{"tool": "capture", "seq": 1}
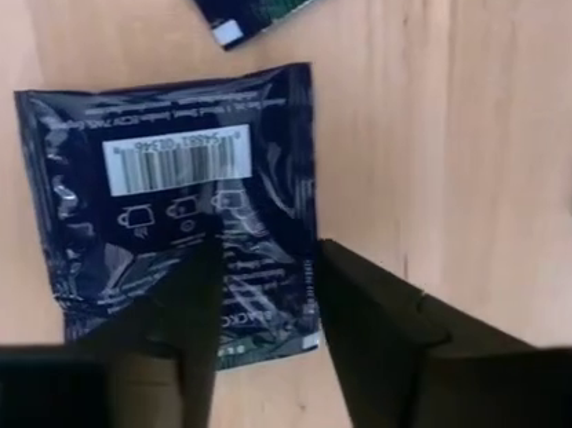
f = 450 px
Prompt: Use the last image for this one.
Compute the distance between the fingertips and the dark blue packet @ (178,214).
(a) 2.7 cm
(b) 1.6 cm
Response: (a)

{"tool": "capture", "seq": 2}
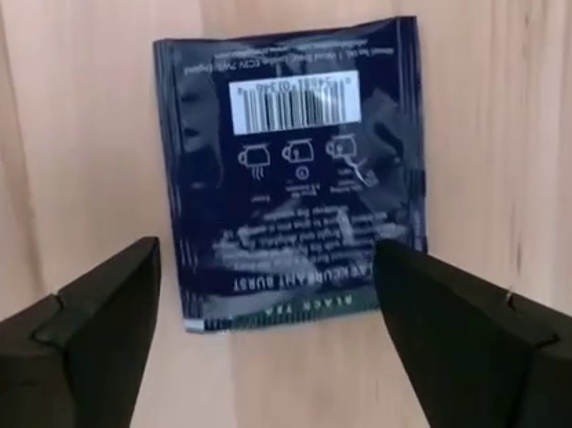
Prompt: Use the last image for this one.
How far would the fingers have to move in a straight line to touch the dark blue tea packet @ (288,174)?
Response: 2.2 cm

